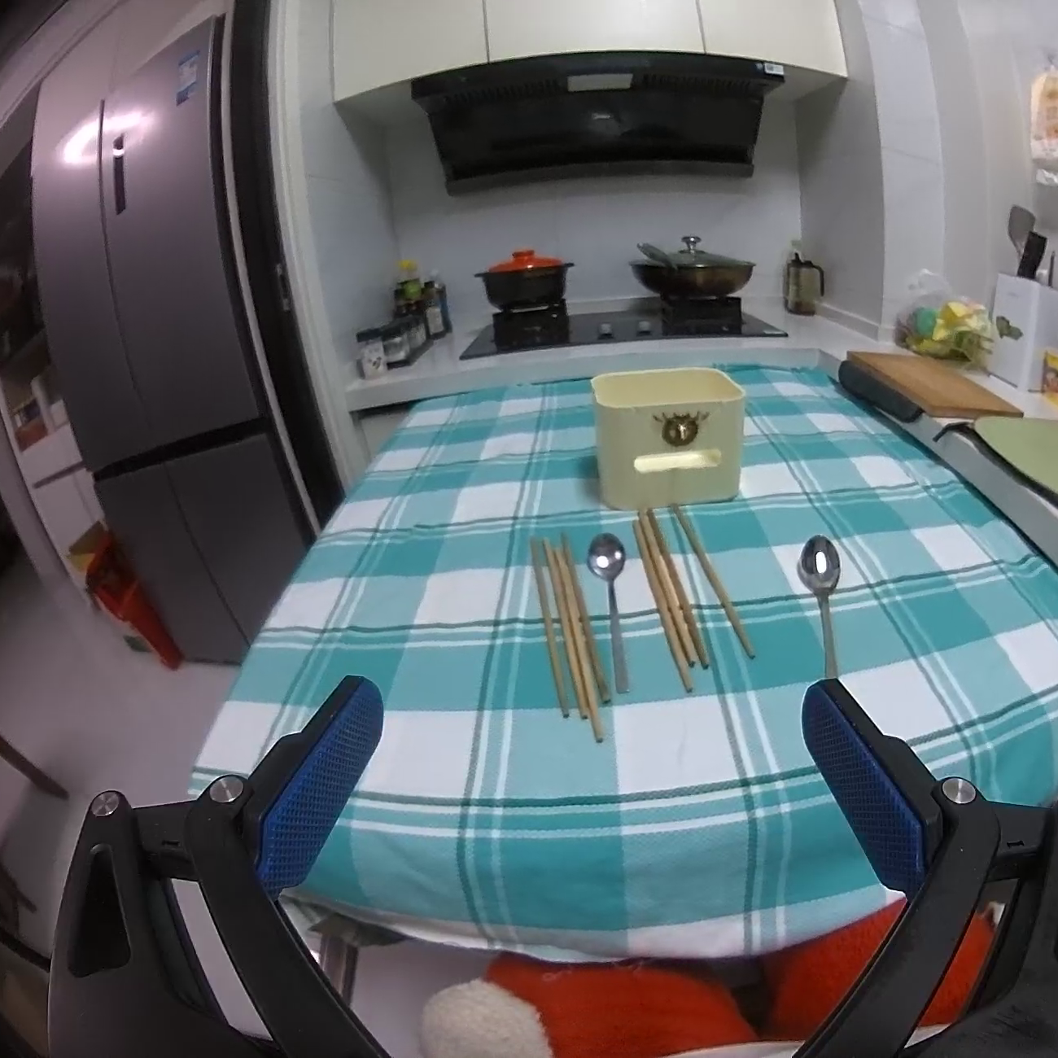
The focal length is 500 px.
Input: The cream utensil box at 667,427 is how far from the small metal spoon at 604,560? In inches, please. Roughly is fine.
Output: Just about 6 in.
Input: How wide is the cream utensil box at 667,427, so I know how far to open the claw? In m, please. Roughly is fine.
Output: 0.16 m or so.
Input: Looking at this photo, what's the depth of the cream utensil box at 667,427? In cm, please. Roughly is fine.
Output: Roughly 50 cm from the viewpoint.
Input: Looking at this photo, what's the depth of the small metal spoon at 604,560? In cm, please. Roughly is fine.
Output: Depth: 46 cm.
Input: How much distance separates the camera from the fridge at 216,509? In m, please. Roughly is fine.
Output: That's 1.03 m.
